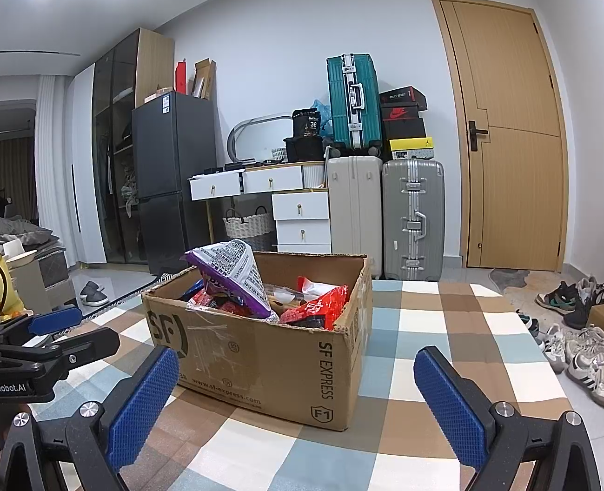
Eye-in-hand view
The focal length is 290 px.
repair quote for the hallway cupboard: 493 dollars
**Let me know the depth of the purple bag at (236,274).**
242 millimetres

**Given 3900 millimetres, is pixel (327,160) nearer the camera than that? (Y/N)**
Y

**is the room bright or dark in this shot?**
bright and evenly lit

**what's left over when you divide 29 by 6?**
the remainder is 5, since 6 times 4 is 24.

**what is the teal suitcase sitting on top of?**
a light grey suitcase

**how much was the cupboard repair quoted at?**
493 dollars

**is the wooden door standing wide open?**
no, it's closed

